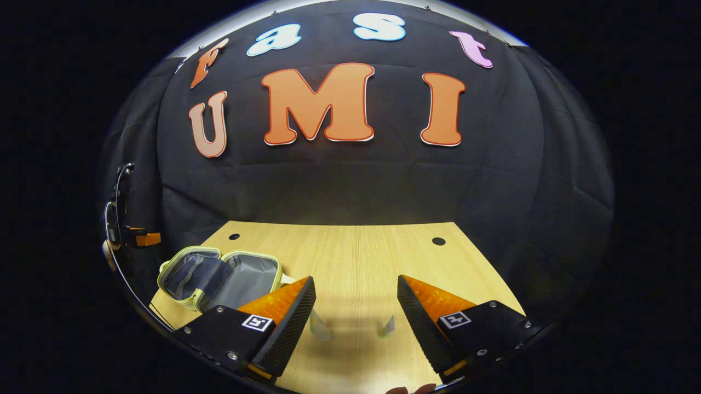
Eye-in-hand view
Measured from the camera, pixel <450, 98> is 16.8 in away.
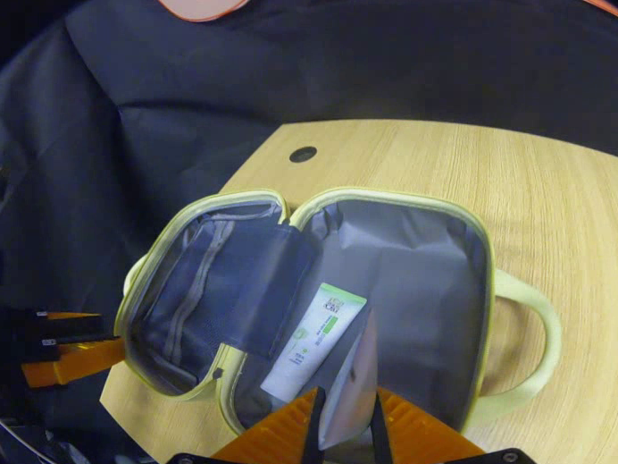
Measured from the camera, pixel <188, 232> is 16.6 in away.
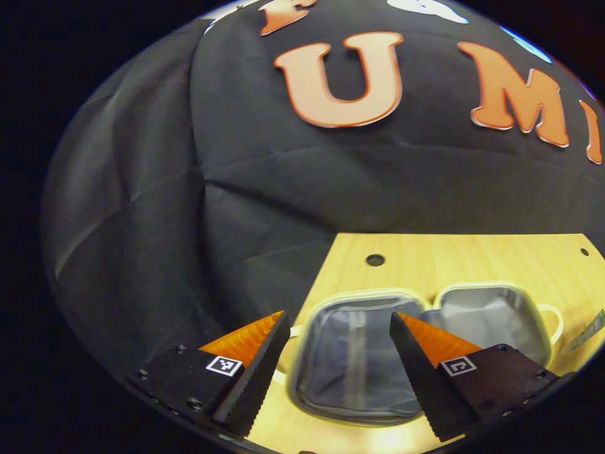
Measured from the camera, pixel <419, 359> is 2.5 in away.
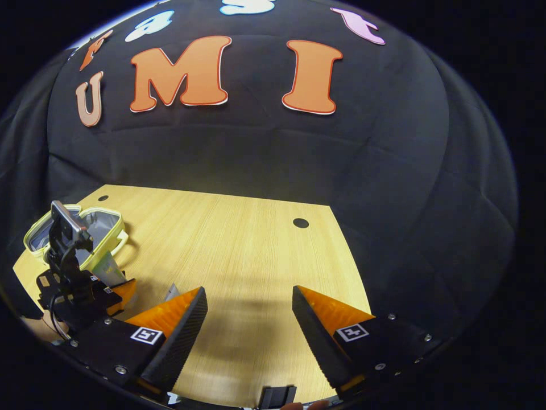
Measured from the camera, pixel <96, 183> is 25.2 in away.
